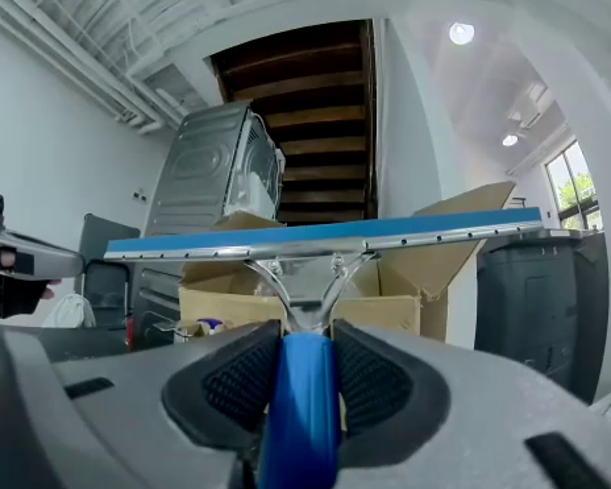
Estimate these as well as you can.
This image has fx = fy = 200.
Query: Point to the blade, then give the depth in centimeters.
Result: (325, 235), 12.8 cm
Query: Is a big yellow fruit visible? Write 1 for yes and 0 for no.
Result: 0
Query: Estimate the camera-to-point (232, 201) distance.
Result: 81.3 cm
